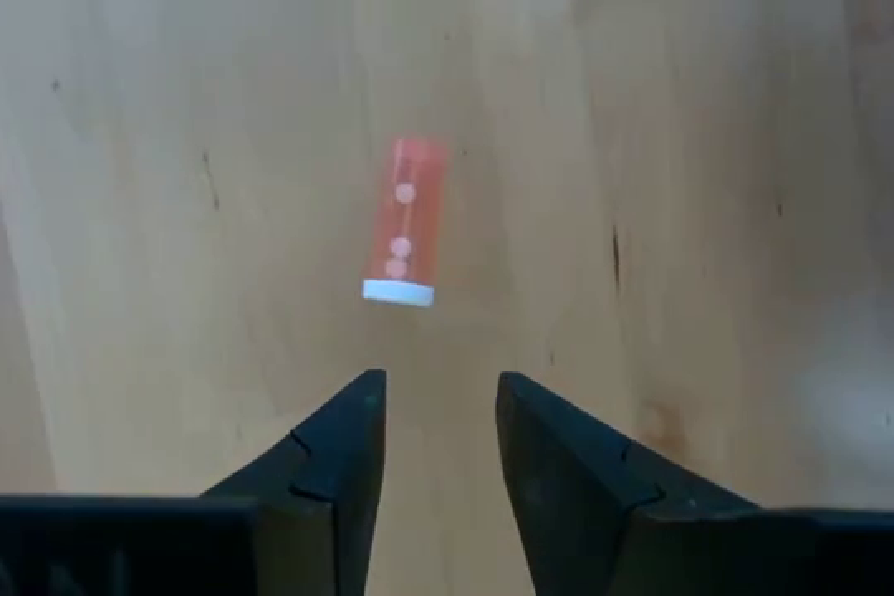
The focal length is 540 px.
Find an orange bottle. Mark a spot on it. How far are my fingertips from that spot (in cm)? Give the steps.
Where the fingertips would meet: pixel (445, 396), depth ≈ 11.0 cm
Orange bottle: pixel (399, 273), depth ≈ 21.6 cm
Forward = object depth - fingertip depth = 21.6 - 11.0 = 10.6 cm
Right of the fingertips ≈ -0.8 cm
Down from the fingertips ≈ -3.0 cm
Distance = sqrt(forward^2 + right^2 + down^2) = sqrt(10.6^2 + (-0.8)^2 + (-3.0)^2) = 11.0 cm
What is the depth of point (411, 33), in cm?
21.5
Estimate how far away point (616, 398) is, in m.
0.234
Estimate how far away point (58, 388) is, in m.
0.196
